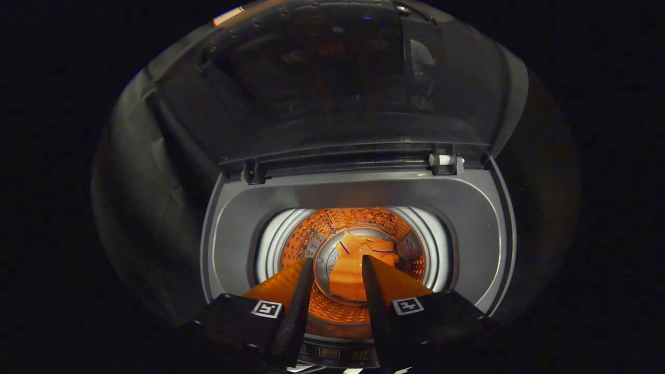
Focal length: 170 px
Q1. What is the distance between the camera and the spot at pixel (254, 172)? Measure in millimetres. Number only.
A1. 199

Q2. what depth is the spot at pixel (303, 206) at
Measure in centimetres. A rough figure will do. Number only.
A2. 23

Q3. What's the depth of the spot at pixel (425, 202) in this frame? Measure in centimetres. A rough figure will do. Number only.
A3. 18

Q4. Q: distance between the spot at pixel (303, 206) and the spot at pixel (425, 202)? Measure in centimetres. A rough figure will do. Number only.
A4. 16

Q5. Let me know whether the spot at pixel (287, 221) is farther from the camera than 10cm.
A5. Yes

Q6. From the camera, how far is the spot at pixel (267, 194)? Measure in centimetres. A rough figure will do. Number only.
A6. 21

